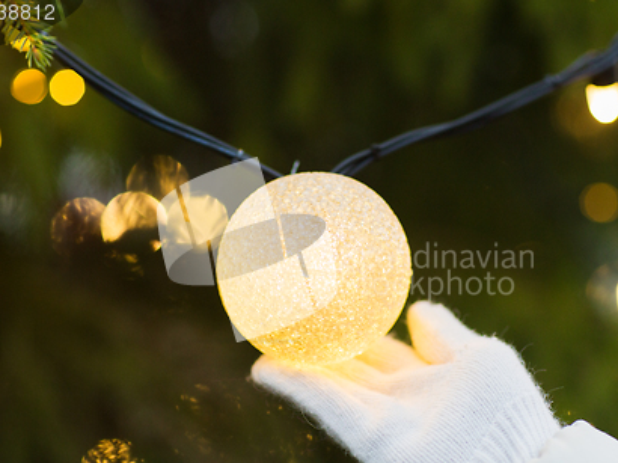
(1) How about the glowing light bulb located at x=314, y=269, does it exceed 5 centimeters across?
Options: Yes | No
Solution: Yes
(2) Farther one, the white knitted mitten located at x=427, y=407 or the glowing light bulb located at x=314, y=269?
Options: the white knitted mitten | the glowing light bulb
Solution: the white knitted mitten
